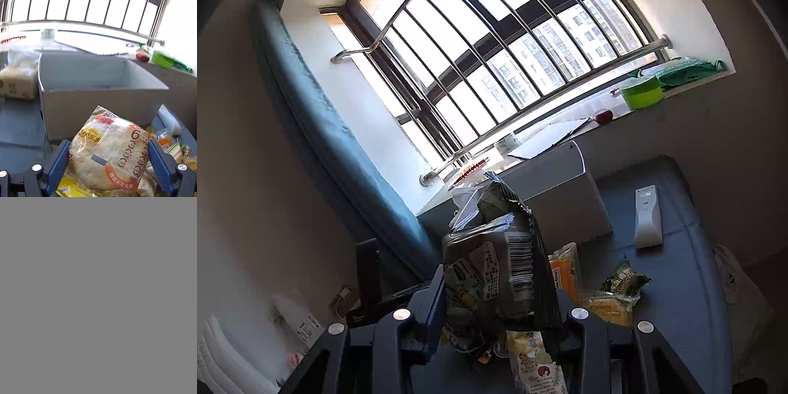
From the viewpoint of this photo, the open grey box at (99, 98) is 22.4 centimeters away.
From the lens, the surface at (70, 134) is about 25.3 centimeters away.
Looking through the camera, the surface at (112, 121) is about 11.5 centimeters away.
From where the picture was taken, the pale rice-cake snack bag at (110, 151) is about 9.6 centimeters away.
Looking through the camera, the surface at (40, 160) is about 20.4 centimeters away.
From the camera, the surface at (196, 118) is more distant than the surface at (147, 168) by 65.3 centimeters.
The surface at (45, 71) sits 35.6 centimeters from the camera.
The scene depth at the surface at (150, 115) is 32.0 centimeters.
